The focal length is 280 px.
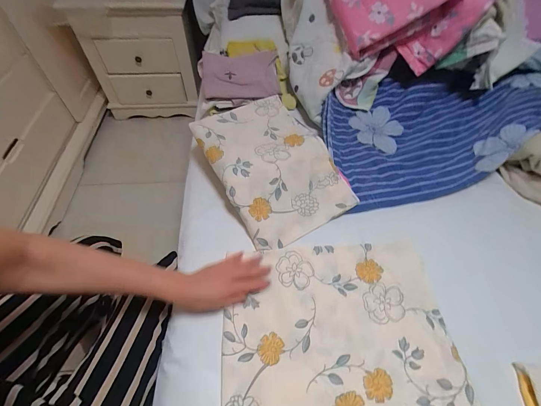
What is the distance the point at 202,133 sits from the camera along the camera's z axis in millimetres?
712

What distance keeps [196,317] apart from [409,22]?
90.5cm

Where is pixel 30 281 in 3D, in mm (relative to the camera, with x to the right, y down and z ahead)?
(-303, 99, 351)

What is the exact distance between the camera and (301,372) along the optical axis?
0.473m

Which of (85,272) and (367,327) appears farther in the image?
(367,327)

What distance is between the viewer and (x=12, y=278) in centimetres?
33.4

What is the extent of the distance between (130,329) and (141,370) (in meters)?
0.070

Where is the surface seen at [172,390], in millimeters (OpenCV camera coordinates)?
(-159, 305, 454)

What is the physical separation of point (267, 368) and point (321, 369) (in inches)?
3.66

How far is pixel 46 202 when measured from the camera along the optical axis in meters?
1.335

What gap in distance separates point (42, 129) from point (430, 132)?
1.600m

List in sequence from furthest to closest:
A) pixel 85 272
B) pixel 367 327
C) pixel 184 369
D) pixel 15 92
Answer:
1. pixel 15 92
2. pixel 367 327
3. pixel 184 369
4. pixel 85 272

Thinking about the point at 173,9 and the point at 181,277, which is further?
the point at 173,9

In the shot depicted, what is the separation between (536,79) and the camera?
0.887 meters

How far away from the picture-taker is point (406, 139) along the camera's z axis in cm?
83.8

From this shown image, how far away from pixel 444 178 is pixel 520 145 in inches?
7.77

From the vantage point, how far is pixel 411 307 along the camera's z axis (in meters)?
0.543

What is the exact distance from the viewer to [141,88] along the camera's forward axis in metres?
1.430

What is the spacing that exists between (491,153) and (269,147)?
1.956 ft

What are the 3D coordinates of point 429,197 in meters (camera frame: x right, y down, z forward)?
(0.400, -0.013, 0.702)

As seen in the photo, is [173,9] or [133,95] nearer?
[173,9]

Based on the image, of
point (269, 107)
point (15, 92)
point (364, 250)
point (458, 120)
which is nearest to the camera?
point (364, 250)

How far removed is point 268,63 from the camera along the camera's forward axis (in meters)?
0.869
